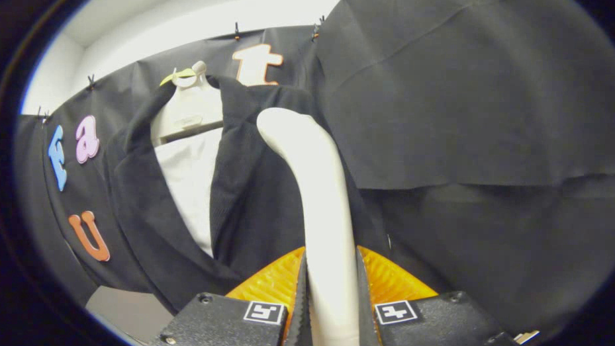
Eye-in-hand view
<question>Tell me the distance between the camera and the white shirt @ (190, 186). (in inches)</question>
<answer>around 10.5 inches</answer>
<question>How far from the camera would you say the jacket @ (250, 200) is? (in inches)</question>
<answer>around 10.8 inches</answer>
<question>How long would a straight line from the jacket @ (250, 200) to the white shirt @ (190, 186) be? (in inches)</question>
<answer>around 3.6 inches</answer>
<question>does the point at (205, 57) sit further than 57 inches away from the lens
Reply YES or NO.</question>
<answer>NO</answer>
<question>Is the camera more than 40 inches away from the point at (357, 61)? Reply YES or NO.</question>
<answer>NO</answer>
<question>For this image, is the camera closer to the point at (496, 68) or not, when compared with the point at (272, 64)? Reply YES or NO.</question>
<answer>YES</answer>
<question>Please report the distance between the lens and the point at (345, 31). (in inches)</question>
<answer>around 20.9 inches</answer>
<question>Can you tell how far the point at (293, 63) is from the camera? (in inches)</question>
<answer>around 31.0 inches</answer>
